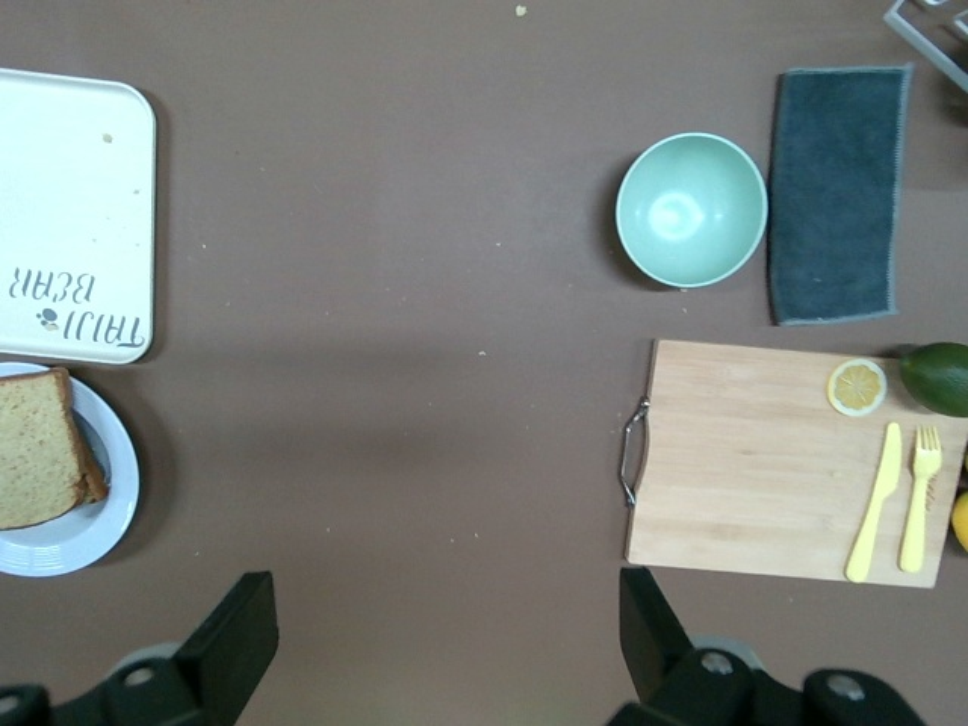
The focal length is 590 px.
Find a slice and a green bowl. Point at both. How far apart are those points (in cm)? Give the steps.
Slice: pixel (49, 468), depth ≈ 54.6 cm
Green bowl: pixel (690, 210), depth ≈ 54.8 cm
Gap in the image plane ≈ 65.0 cm
Depth gap = 54.8 − 54.6 = 0.2 cm
Straight-line distance = √(gap in the image plane² + depth gap²) = √(65.0² + 0.2²) = 65.0 cm
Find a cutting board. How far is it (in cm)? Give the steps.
Position in the image: (753, 484)
Opposite edges: (790, 575), (808, 352)
Size in pixels = √((808 − 790)² + (575 − 352)²) = 224 px
Real size ≈ 23.7 cm
Distance = focal length × real size ÷ size in pixels = 590 × 23.7 ÷ 224 = 62.4 cm
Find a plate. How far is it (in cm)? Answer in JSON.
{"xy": [62, 545], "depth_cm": 58.7}
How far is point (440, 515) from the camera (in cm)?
61.0
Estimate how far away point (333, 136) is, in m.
0.549
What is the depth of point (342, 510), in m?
0.609
